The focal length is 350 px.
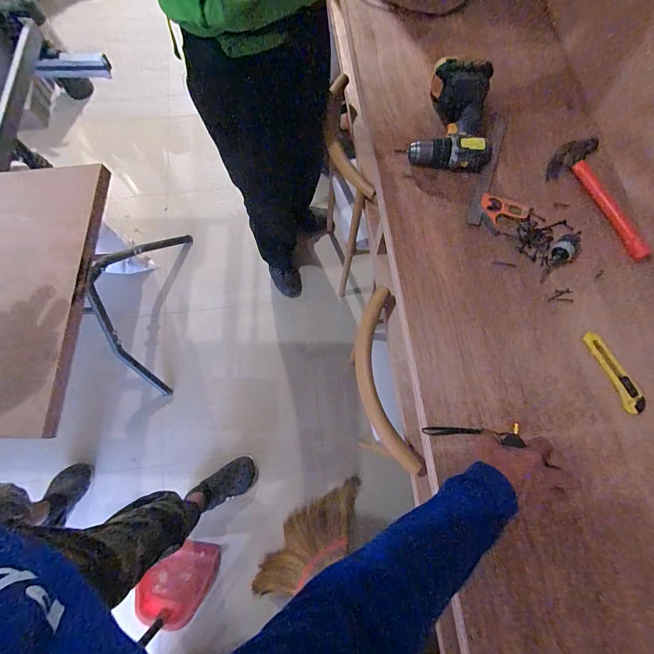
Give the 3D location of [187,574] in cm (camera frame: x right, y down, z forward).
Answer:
(-47.2, 83.9, 117.2)

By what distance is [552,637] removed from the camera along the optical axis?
494 millimetres

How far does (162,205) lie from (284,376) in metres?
0.98

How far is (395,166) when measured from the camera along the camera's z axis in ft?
2.35

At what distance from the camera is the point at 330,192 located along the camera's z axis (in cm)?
136.0

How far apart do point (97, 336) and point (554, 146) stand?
1514 millimetres

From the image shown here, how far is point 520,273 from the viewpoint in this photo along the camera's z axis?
0.66m

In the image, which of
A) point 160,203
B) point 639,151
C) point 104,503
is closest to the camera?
point 639,151

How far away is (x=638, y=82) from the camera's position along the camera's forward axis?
648 millimetres

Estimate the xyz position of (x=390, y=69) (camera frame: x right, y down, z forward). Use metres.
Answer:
(0.152, -0.621, 0.833)

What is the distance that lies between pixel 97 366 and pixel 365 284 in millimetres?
1111

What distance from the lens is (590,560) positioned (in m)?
0.52

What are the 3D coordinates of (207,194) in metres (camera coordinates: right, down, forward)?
(-0.585, -0.648, 1.692)

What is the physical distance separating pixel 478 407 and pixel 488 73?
673mm

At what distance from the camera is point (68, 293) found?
0.41m

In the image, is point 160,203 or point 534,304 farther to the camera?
point 160,203

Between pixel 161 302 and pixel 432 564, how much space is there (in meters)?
1.41

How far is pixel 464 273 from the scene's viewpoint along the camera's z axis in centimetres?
67.3

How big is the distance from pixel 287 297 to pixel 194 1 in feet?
3.42

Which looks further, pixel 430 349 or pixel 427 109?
pixel 427 109

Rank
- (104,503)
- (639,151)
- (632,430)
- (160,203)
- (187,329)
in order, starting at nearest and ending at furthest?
(632,430), (639,151), (104,503), (187,329), (160,203)

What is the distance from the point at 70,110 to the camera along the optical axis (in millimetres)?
1677
